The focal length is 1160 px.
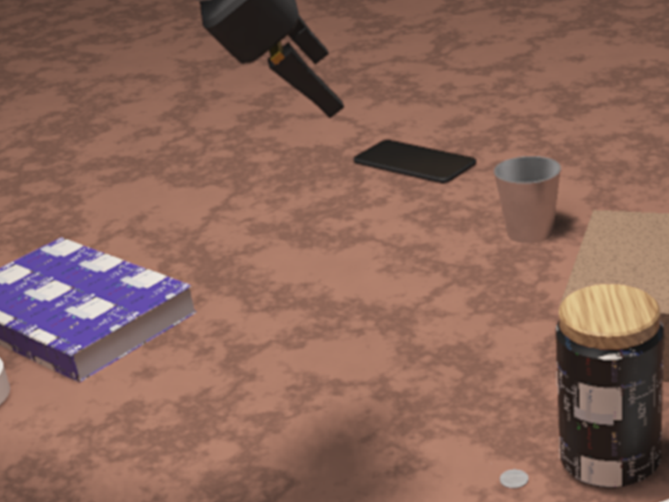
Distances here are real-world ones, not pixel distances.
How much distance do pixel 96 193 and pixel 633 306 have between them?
2.970ft

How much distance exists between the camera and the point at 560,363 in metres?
0.897

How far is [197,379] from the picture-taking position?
114.7 cm

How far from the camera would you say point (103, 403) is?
1.130m

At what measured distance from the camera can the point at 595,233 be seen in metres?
1.157

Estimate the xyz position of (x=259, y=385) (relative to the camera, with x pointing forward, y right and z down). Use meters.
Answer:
(1.124, -0.072, 0.130)

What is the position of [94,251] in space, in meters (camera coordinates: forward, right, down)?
(1.355, -0.275, 0.001)

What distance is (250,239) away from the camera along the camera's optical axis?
1412 millimetres

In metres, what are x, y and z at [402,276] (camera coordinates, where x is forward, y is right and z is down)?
(1.282, 0.075, 0.029)

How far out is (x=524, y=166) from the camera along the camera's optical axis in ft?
4.382

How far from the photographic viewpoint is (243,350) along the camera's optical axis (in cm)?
118.5

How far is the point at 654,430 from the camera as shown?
0.904 m

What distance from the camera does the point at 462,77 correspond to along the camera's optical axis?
1836 mm
